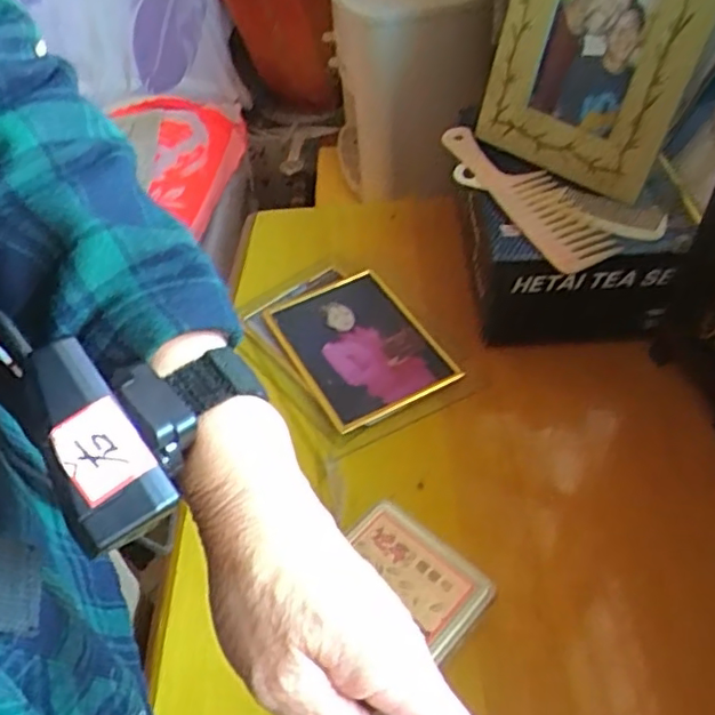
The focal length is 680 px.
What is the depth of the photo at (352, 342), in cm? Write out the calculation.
Endpoints: (325, 286), (403, 408)
True size ≈ 14.6 cm
Apparent size = sqrt((403 - 325)^2 + (408 - 286)^2) = 145 px
Depth = focal length * true size / apparent size = 680 * 14.6 / 145 = 68.5 cm
